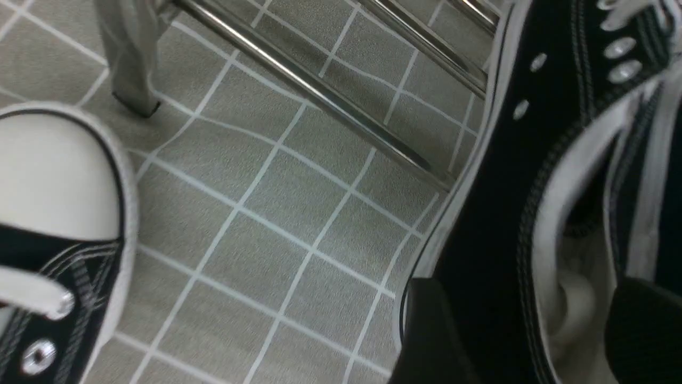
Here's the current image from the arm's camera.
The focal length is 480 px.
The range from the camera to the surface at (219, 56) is 27.4 cm.
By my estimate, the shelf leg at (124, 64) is 20.5 cm from the camera.
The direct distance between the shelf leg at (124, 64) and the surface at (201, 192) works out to 7.1 cm.
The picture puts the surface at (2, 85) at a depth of 23.0 cm.
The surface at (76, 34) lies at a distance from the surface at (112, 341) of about 15.5 cm.
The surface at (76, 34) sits 24.8 cm from the camera.
